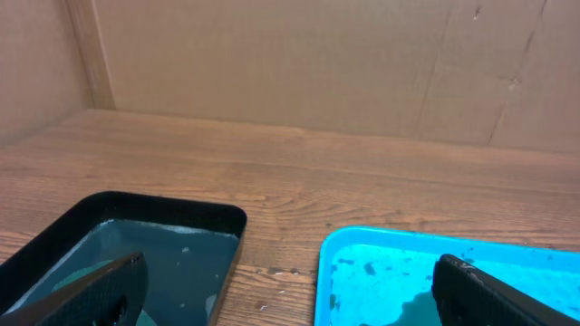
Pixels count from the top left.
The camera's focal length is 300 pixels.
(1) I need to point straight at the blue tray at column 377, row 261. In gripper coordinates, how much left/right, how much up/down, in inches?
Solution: Right: 3.6 inches, down: 6.2 inches.
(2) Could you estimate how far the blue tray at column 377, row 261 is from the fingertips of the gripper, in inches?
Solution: 9.6 inches.
